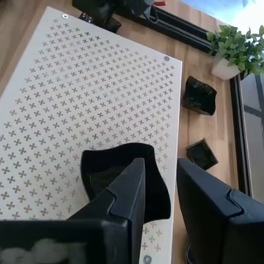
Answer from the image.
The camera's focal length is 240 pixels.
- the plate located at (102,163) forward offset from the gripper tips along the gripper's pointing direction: 5.1 inches.
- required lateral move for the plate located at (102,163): Left.
